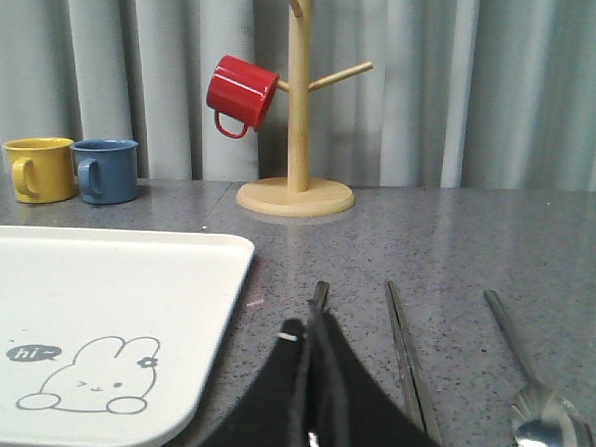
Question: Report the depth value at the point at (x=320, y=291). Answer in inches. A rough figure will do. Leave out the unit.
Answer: 15

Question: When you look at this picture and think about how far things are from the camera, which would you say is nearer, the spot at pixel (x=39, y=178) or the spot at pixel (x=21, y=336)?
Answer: spot at pixel (x=21, y=336)

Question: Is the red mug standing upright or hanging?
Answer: It is hanging at a tilt from the wooden stand.

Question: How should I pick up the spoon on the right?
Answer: Grip it gently around its thin dark handle and lift it straight up.

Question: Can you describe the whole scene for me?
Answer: A dark tabletop holds a white tray with a simple animal drawing on it, next to some utensils with dark handles. Behind them are a wooden mug stand and some colourful mugs. A grey curtain-like backdrop hangs at the back.

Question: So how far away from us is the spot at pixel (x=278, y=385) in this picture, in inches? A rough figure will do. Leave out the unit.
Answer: 3

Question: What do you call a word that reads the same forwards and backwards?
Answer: It is called a palindrome.

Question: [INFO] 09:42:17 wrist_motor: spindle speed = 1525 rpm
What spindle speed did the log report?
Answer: 1525 rpm

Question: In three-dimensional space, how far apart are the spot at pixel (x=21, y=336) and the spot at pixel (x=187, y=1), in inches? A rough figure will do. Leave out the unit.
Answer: 20

